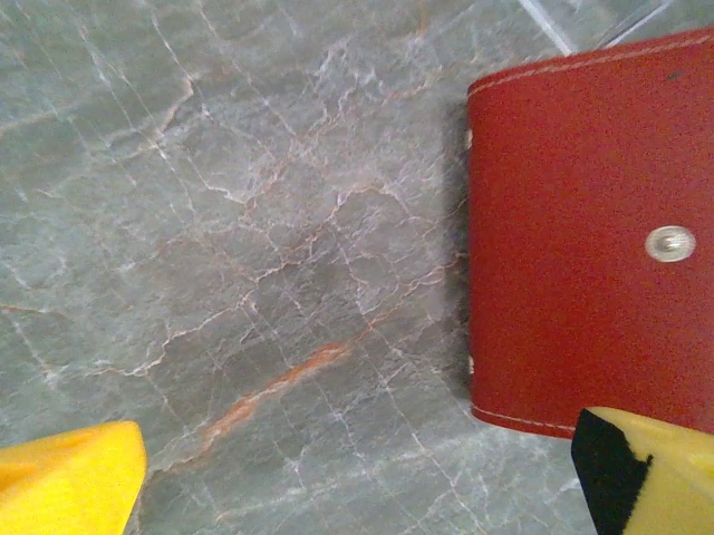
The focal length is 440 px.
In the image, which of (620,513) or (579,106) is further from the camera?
(579,106)

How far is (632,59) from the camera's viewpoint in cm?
11.2

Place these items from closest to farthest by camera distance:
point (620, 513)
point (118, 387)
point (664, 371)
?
point (620, 513) → point (664, 371) → point (118, 387)

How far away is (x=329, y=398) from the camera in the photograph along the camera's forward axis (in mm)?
144

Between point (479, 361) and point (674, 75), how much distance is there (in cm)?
9.2

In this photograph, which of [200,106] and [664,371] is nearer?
[664,371]

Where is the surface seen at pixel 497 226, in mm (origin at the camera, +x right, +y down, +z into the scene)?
(43, -12, 130)

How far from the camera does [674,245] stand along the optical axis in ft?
0.36

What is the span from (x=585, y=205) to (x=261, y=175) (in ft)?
0.31

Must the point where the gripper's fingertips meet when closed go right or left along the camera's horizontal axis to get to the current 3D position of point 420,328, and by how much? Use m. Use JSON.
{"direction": "right", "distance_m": 0.022}

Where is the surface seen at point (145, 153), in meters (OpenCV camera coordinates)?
(-0.064, -0.036, 0.135)

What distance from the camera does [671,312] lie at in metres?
0.11

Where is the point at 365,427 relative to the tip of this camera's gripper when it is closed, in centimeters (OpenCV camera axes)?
(0.3, 1.8, 5.2)

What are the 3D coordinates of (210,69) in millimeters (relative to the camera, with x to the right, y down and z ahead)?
(-44, -63, 137)

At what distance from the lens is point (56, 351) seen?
0.13m

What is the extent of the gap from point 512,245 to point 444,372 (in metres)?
0.05

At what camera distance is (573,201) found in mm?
119

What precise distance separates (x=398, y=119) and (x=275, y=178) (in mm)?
45

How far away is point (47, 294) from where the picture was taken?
131 mm

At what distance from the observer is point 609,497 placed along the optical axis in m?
0.08

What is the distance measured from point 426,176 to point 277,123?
5.2cm

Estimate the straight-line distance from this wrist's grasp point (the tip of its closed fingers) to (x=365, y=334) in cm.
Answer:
5.3

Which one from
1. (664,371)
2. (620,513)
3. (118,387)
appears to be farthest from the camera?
(118,387)

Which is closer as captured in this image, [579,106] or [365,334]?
[579,106]

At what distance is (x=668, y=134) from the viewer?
0.358ft

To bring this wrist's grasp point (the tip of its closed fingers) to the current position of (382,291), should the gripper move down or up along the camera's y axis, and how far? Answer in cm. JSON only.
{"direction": "up", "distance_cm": 2.7}
